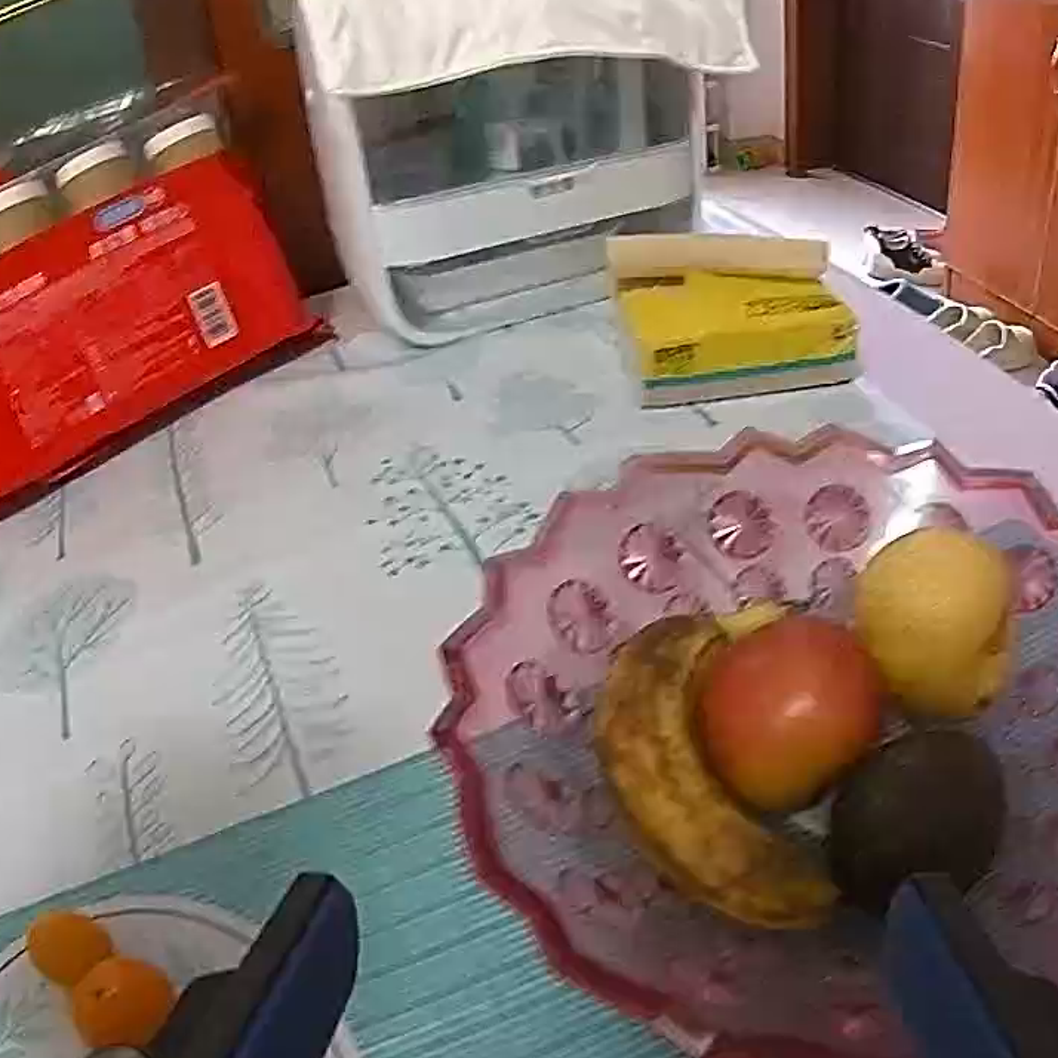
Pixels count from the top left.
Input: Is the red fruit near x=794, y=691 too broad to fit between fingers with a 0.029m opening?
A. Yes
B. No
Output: A
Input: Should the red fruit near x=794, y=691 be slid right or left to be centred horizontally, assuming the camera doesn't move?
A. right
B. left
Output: B
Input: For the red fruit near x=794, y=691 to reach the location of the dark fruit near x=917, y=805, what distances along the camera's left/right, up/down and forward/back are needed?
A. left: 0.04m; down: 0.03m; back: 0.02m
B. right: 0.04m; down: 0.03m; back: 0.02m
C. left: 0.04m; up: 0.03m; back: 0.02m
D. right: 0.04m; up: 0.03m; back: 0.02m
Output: B
